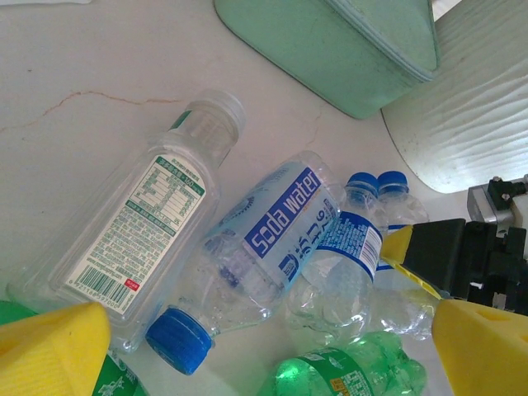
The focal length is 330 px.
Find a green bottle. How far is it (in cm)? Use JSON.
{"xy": [373, 366], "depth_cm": 21.1}
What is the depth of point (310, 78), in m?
0.328
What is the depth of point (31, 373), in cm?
6.6
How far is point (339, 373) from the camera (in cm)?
19.4
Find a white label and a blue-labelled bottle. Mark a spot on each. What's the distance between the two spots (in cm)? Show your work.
White label: at (110, 274), depth ≈ 13.2 cm
Blue-labelled bottle: at (239, 274), depth ≈ 17.4 cm
Difference across the image ≈ 5.1 cm
Depth difference = 17.4 - 13.2 = 4.2 cm
Distance = √(difference across the image² + depth difference²) = √(5.1² + 4.2²) = 6.6 cm
